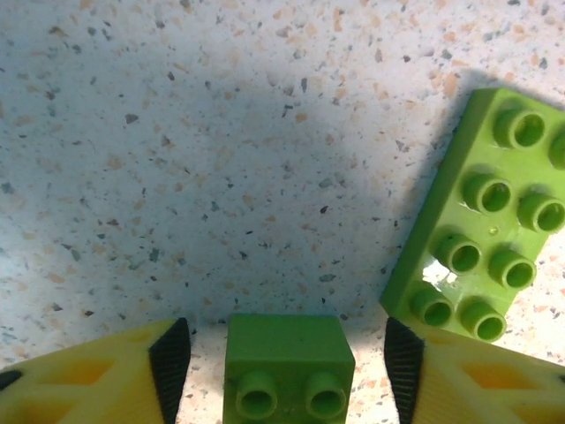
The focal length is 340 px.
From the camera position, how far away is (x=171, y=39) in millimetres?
77

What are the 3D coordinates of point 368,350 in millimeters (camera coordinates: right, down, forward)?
(26, 43, 105)

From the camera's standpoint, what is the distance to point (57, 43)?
0.248 ft

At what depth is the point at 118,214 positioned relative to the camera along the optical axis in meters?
0.087

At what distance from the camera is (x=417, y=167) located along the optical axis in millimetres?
90

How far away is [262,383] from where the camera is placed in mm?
79

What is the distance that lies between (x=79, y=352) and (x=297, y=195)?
6.0cm

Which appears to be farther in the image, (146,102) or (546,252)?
(546,252)

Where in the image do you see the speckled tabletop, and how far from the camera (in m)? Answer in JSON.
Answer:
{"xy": [221, 177], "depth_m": 0.087}

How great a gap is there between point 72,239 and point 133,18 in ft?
0.183

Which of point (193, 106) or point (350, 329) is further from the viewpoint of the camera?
point (350, 329)

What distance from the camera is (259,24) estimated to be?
78mm

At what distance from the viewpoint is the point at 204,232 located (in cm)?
9.0

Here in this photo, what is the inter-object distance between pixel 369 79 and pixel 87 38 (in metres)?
0.065

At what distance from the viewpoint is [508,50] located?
0.084 m

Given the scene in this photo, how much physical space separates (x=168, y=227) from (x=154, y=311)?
2.5 cm

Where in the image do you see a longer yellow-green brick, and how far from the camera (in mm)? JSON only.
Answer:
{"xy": [481, 234], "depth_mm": 87}

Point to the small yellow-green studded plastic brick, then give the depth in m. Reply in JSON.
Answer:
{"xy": [290, 367], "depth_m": 0.081}

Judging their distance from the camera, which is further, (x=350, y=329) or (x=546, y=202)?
(x=350, y=329)

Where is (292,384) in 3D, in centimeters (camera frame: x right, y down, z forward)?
(0.2, 4.2, 8.3)
